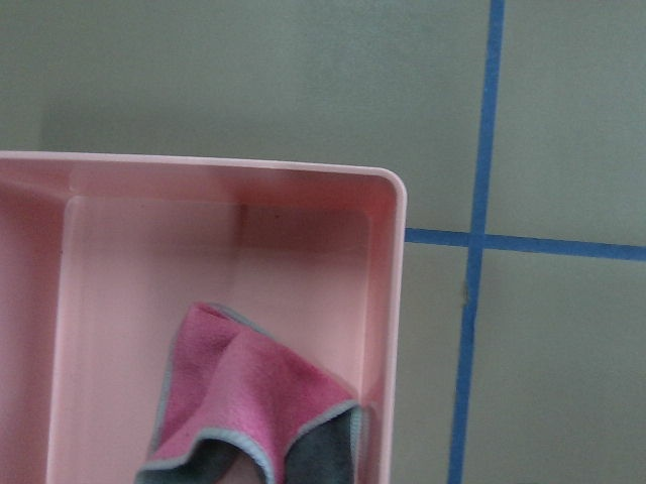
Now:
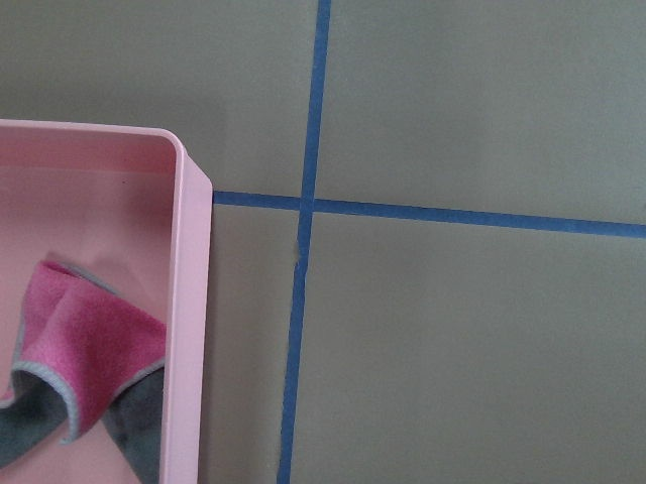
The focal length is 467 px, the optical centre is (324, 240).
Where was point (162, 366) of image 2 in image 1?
[327, 420]
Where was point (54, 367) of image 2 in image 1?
[252, 436]
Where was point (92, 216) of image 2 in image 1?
[243, 253]
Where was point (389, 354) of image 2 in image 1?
[568, 406]
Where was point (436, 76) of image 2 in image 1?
[620, 100]
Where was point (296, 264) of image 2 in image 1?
[465, 307]
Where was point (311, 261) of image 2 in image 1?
[482, 303]
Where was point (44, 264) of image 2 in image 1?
[199, 307]
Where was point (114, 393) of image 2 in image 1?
[283, 453]
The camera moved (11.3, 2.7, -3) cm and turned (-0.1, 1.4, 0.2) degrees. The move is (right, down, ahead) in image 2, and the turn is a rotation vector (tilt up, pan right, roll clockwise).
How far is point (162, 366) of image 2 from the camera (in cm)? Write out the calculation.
In image 1: (327, 420)
Lens distortion: small
Without the rotation = (327, 420) rotated by (0.1, -1.4, -0.2) degrees = (316, 419)
Disparity in x = 316 − 162 = 154 px
Pixels from centre = 316 − 324 = -8 px
Depth = (focal length × move right − pixels from centre × move ahead) ÷ disparity = (467 × 11.3 − (-8) × (-3)) ÷ 154 = (5277.1 − 24) ÷ 154 = 5253.1 ÷ 154 = 34.1 cm
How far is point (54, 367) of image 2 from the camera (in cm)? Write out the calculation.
In image 1: (252, 436)
Lens distortion: small
Without the rotation = (252, 436) rotated by (0.1, -1.4, -0.2) degrees = (241, 436)
Disparity in x = 241 − 54 = 187 px
Pixels from centre = 241 − 324 = -83 px
Depth = (focal length × move right − pixels from centre × move ahead) ÷ disparity = (467 × 11.3 − (-83) × (-3)) ÷ 187 = (5277.1 − 249) ÷ 187 = 5028.1 ÷ 187 = 26.9 cm
